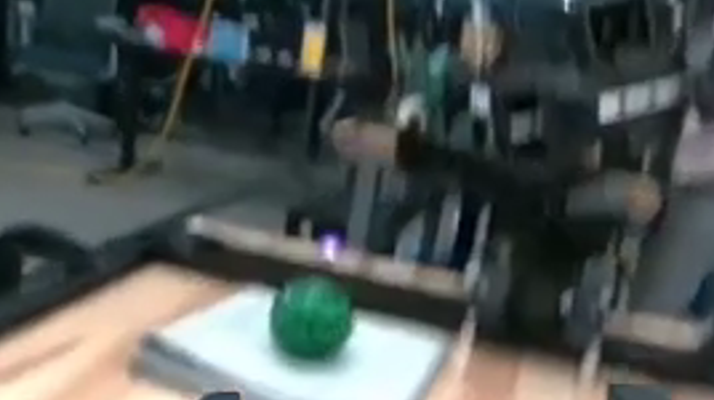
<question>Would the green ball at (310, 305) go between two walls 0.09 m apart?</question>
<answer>yes</answer>
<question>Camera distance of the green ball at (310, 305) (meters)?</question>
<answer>0.626</answer>
